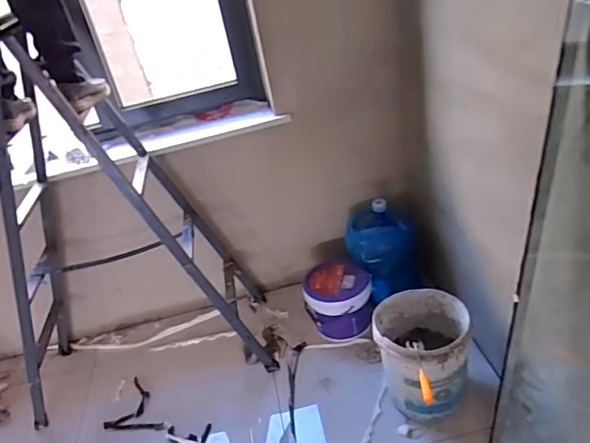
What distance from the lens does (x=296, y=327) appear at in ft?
7.050

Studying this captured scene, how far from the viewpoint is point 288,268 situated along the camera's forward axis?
2418 millimetres

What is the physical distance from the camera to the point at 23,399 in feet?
6.689

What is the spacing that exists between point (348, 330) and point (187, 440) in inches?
28.56

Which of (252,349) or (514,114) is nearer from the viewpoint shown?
(514,114)

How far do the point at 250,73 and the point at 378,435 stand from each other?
1413 mm

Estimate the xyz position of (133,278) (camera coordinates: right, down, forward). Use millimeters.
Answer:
(-731, 257, 2282)

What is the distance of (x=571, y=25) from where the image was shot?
947 millimetres

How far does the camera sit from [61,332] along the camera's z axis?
2223 millimetres

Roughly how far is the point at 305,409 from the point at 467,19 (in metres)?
1.339

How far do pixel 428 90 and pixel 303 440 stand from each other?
1289mm

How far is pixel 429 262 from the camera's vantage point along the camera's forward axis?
222.7cm

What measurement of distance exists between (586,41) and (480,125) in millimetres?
471

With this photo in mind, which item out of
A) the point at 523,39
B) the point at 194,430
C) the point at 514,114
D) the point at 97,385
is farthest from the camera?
the point at 97,385

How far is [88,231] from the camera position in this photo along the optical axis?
2022 millimetres

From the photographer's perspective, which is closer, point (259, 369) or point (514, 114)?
point (514, 114)

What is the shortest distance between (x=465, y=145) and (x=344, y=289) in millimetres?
751

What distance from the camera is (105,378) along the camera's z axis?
2060 mm

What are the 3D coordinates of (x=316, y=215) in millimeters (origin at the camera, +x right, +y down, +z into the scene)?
(96, -26, 2338)

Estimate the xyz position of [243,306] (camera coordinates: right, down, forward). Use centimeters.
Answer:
(-23.7, 38.8, 231.2)

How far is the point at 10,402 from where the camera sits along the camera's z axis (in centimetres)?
203.2

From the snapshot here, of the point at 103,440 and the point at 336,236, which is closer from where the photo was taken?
the point at 103,440

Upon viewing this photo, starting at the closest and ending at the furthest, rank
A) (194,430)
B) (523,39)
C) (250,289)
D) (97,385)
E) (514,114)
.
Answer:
(523,39), (514,114), (194,430), (97,385), (250,289)
